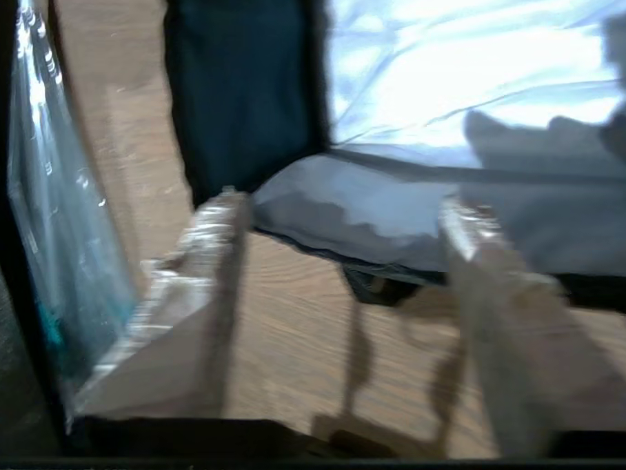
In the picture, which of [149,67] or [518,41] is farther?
[149,67]

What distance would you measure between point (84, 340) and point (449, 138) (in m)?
0.53

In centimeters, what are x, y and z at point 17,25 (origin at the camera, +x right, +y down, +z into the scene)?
(-32.6, -23.1, 48.1)

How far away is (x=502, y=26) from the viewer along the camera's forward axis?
29.6 centimetres

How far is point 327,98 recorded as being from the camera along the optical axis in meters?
0.37

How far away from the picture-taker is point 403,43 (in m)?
0.32

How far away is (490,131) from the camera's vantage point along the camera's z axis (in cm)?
32.1

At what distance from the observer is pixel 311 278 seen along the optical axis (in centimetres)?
45.5

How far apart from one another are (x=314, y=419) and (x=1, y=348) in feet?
1.32

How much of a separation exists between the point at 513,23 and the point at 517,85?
0.04 metres

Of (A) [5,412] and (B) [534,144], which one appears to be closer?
(B) [534,144]

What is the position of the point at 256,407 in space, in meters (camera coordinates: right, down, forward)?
(-0.074, 0.223, 0.573)

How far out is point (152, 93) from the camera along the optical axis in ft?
1.55

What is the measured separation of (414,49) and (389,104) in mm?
43

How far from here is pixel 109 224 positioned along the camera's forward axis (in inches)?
22.07

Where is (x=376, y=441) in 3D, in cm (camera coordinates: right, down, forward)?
(7.1, 23.0, 49.4)

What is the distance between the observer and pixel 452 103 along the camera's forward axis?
326mm

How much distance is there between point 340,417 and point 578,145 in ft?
1.21

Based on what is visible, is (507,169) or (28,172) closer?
(507,169)

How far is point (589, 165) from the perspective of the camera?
0.30m

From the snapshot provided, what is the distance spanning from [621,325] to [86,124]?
22.90 inches
